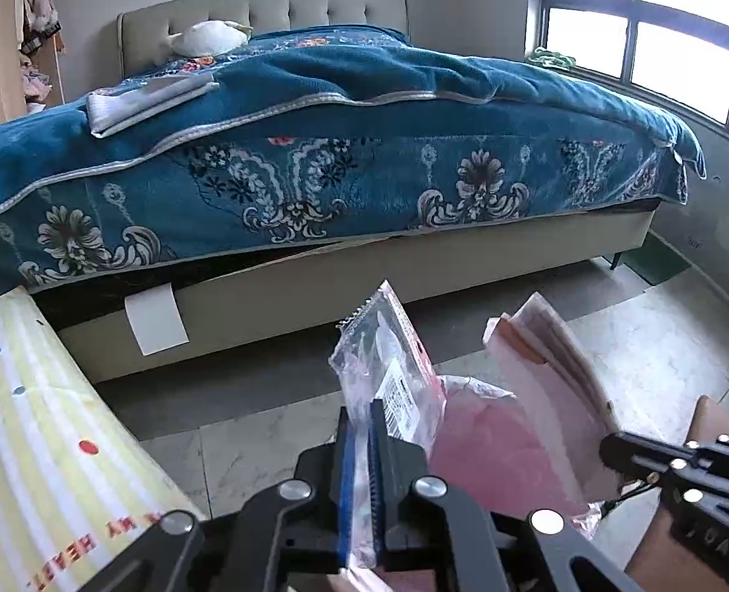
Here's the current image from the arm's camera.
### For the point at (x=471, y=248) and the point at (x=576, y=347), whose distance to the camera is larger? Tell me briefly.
The point at (x=471, y=248) is further.

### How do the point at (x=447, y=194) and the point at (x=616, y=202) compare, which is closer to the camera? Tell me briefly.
I'd say the point at (x=447, y=194).

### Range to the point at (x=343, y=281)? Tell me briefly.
About 0.602 m.

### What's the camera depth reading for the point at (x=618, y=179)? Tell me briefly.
Depth: 0.655 m.

